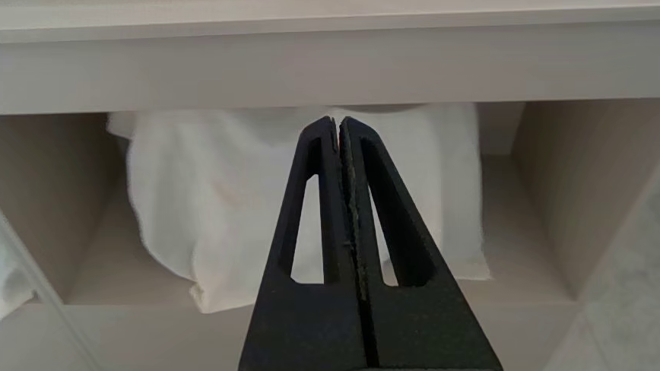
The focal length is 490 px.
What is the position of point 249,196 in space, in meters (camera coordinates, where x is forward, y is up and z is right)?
(0.723, -0.015, -0.120)

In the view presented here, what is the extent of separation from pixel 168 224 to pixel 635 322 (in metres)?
1.143

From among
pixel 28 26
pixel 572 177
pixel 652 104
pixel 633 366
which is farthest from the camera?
pixel 633 366

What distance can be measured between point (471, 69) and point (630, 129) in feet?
0.969

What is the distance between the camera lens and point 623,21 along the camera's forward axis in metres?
0.454

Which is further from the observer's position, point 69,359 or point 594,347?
point 594,347

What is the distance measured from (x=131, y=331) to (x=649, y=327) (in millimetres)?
1189

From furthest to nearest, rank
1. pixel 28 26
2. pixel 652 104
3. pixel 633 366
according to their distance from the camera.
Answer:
pixel 633 366, pixel 652 104, pixel 28 26

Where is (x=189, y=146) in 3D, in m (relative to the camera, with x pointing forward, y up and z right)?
(0.673, 0.055, -0.197)

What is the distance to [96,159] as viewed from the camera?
0.902 metres

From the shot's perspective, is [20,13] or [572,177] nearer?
[20,13]

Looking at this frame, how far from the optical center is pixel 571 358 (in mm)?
1192

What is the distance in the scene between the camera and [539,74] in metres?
0.492

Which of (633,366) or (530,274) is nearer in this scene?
(530,274)

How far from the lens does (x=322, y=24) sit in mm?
439

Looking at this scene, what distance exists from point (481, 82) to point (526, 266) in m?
0.462

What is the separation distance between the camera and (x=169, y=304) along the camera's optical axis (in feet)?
2.604

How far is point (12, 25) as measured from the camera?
1.420ft

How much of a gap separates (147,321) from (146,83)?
490mm

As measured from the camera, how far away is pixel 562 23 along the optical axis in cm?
45.0

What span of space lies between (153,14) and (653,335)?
1.329 meters

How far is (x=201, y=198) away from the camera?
0.729 m

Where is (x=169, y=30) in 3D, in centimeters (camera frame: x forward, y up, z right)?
(43.7, 14.3, -14.8)
